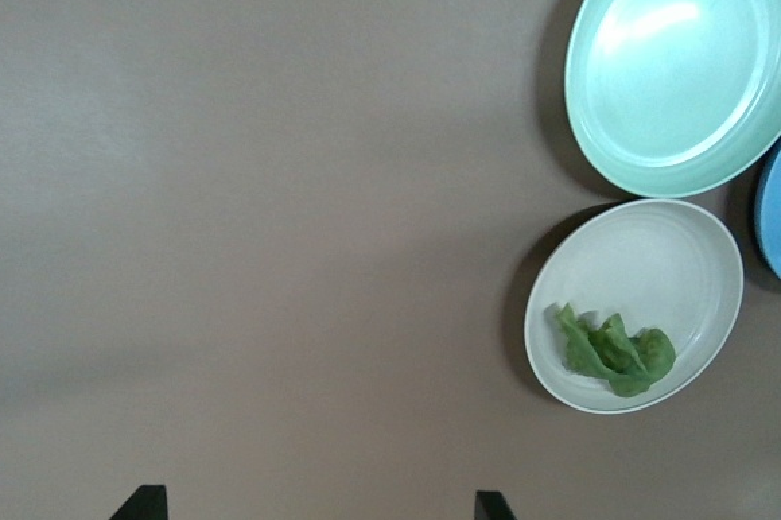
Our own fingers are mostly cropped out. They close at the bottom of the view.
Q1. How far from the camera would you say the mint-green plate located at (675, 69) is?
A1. It's roughly 39.6 centimetres from the lens.

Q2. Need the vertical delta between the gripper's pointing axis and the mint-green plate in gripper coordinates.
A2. I'd say 23.1 centimetres up.

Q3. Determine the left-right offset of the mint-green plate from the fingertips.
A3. Probably 25.6 centimetres to the right.

